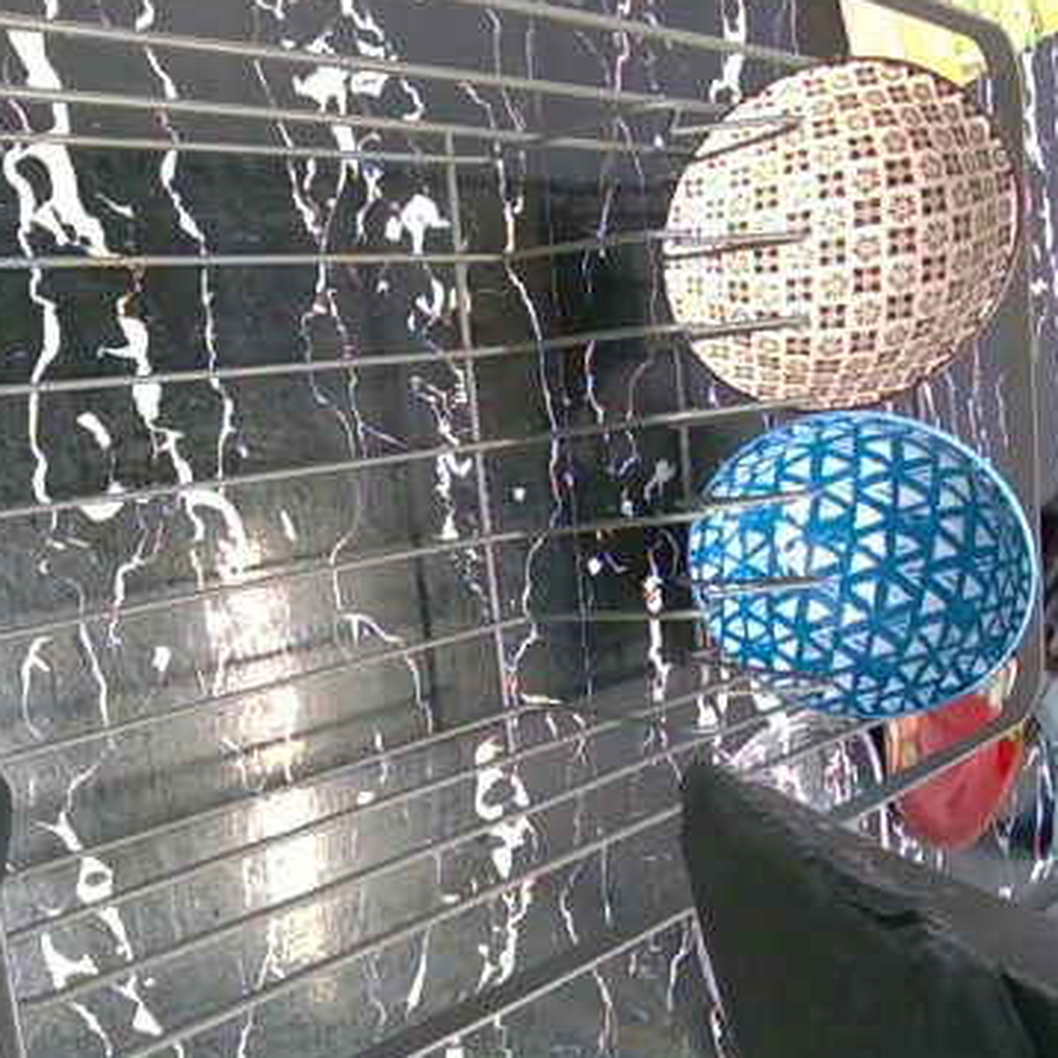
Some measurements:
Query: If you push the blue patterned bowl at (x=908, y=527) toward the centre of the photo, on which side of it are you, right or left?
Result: Right
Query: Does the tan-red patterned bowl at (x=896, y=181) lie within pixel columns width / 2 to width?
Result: Yes
